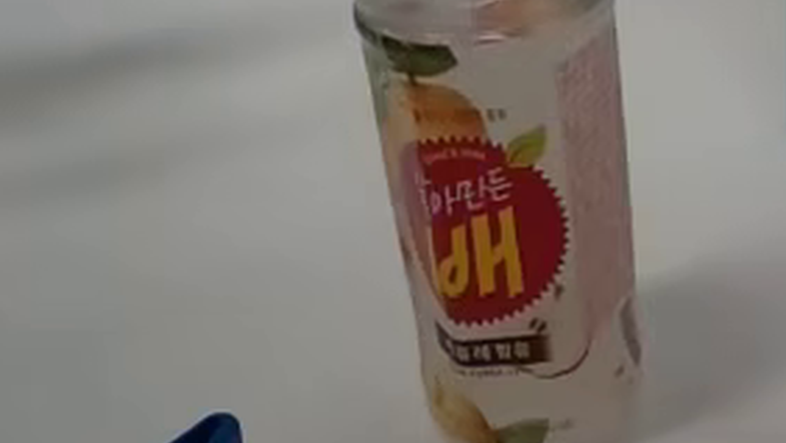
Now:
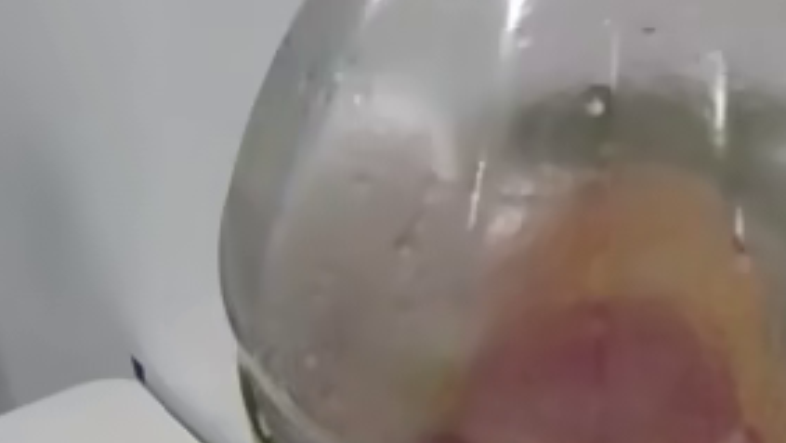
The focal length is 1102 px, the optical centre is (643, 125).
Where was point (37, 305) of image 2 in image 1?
out of view
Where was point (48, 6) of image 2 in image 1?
out of view
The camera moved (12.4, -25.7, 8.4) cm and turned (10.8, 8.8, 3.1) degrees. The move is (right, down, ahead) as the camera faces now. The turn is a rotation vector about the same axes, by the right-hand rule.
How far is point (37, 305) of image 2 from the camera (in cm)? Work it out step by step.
Match in image 1: out of view, so can't triangulate
Depth by eye ~ 114.3 cm
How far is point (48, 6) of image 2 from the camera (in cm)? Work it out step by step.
Match in image 1: out of view, so can't triangulate
Depth by eye ~ 86.1 cm
